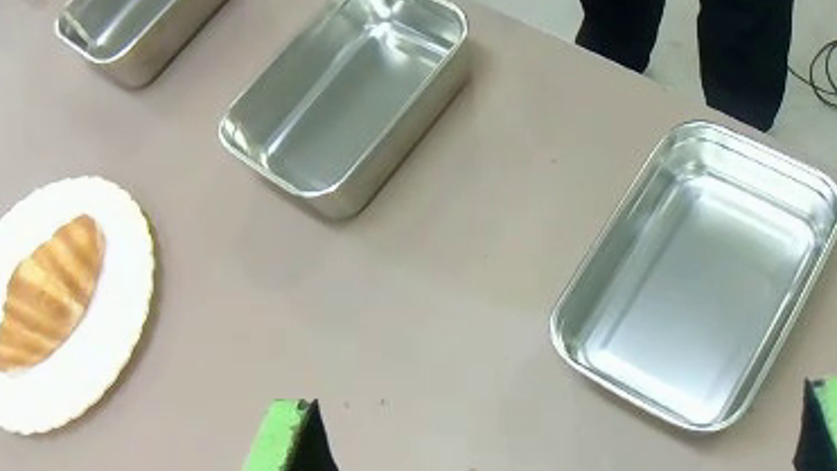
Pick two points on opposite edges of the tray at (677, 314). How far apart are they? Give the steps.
Physical span ≈ 13.2 cm
Edges: (607, 227), (793, 323)
Span in the image = √((793 - 607)² + (323 - 227)²) = 209 px
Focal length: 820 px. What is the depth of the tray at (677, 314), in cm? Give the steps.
Distance from the camera = focal length · physical span / span in the image = 820 · 13.2 / 209 = 51.8 cm
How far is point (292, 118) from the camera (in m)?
0.629
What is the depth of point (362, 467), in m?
0.506
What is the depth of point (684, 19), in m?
1.754
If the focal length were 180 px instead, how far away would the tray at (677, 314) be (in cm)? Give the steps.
Distance from the camera = focal length · physical span / span in the image = 180 · 13.2 / 209 = 11.4 cm
